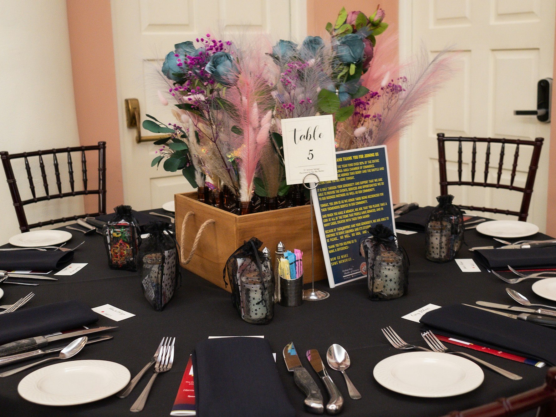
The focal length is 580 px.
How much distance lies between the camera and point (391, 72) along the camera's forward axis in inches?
58.1

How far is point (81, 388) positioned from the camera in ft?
2.95

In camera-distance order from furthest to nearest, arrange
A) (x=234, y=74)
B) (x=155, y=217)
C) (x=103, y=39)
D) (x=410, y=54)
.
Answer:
(x=410, y=54), (x=103, y=39), (x=155, y=217), (x=234, y=74)

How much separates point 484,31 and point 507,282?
6.30ft

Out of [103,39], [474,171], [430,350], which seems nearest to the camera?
[430,350]

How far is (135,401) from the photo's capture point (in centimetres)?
87

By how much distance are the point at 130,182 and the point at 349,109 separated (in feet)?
5.99

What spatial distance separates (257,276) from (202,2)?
2.18 meters

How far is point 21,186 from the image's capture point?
244 cm

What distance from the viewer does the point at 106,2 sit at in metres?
2.69

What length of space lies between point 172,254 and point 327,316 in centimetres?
36

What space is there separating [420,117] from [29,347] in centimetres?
270

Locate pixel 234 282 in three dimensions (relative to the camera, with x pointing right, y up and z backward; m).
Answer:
(-0.09, -0.15, -1.17)

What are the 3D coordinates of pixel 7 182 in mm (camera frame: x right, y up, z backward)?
(-993, 97, -2132)

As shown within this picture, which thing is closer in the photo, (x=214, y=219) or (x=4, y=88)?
(x=214, y=219)

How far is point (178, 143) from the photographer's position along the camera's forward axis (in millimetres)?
1455

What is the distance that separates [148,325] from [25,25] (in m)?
1.72

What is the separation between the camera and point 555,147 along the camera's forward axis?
2.55 m

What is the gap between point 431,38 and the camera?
10.5 feet

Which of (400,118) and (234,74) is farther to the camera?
(400,118)

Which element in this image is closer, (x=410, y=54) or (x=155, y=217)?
(x=155, y=217)

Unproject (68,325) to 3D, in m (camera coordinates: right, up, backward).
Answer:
(-0.40, -0.23, -1.12)

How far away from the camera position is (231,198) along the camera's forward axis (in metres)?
1.44
